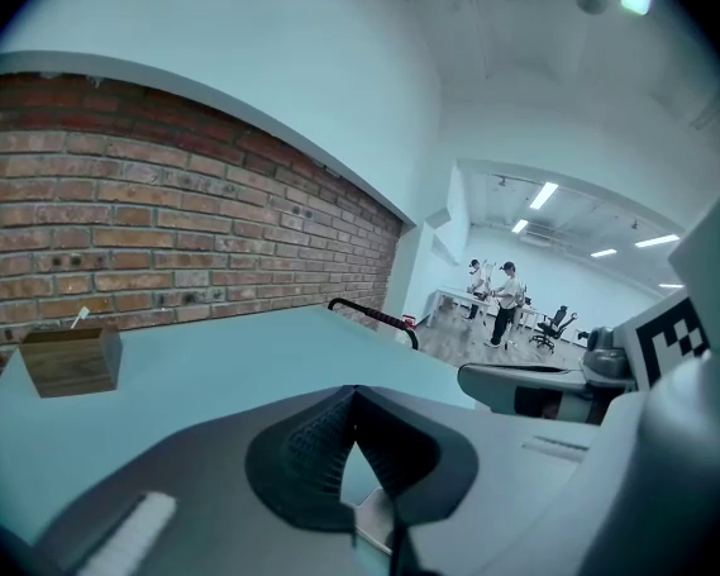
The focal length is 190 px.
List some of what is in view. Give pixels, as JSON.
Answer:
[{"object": "wooden box", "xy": [70, 360]}]

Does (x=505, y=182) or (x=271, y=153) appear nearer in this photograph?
(x=271, y=153)

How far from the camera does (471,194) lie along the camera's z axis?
3.890 metres

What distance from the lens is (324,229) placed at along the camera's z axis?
2.820 feet

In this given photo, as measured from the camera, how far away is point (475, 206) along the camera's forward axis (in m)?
4.504

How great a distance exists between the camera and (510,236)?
4724mm

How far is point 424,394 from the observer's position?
44.0 cm

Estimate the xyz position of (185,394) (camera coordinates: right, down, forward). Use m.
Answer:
(-0.324, 0.200, 0.246)

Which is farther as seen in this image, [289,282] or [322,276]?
[322,276]

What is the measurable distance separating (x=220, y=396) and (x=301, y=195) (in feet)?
2.350

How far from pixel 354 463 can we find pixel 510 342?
14.772 feet

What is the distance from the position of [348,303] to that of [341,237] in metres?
0.353

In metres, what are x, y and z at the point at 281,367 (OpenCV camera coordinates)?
(-0.191, 0.196, 0.423)

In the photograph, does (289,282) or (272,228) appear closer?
(272,228)

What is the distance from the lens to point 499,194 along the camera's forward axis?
3.450 m

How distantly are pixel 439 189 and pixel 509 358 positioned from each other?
285.3cm

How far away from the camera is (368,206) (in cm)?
109.9

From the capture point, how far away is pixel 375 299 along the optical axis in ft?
4.972
